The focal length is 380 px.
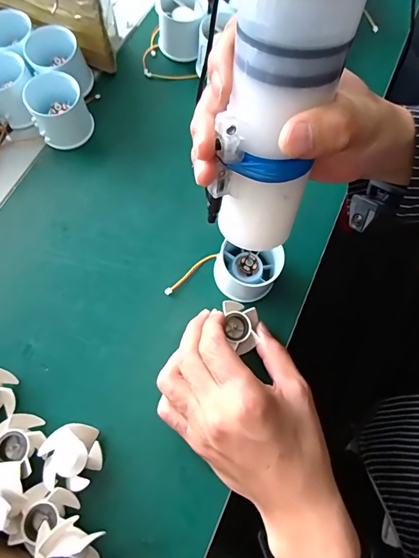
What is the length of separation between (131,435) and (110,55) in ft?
1.20

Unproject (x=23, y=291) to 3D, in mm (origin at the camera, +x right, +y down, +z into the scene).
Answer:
(-167, 10, 343)

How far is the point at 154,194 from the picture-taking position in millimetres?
364

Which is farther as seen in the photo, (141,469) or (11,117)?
(11,117)

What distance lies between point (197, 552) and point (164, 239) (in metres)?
0.24

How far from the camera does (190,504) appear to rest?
1.001 ft

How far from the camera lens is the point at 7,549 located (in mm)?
276

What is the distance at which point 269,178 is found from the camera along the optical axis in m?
0.21

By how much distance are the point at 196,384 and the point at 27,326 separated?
161 mm

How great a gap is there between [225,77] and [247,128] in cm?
2.7

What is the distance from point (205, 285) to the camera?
34.8 centimetres

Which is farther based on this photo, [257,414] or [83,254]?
[83,254]

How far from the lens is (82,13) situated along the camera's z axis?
1.109ft

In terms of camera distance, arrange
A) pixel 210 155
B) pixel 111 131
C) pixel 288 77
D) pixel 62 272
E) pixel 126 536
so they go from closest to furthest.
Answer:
1. pixel 288 77
2. pixel 210 155
3. pixel 126 536
4. pixel 62 272
5. pixel 111 131

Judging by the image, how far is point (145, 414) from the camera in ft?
1.05

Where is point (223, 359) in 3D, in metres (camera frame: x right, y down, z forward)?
(0.009, 0.054, 0.270)

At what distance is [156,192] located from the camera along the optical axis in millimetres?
366

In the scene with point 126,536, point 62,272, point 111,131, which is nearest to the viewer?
point 126,536

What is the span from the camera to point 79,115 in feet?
1.24

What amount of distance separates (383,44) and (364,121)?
359 mm

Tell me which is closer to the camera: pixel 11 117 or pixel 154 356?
pixel 154 356

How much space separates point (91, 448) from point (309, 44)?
0.30m

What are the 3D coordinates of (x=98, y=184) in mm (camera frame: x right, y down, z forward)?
(-110, -94, 371)
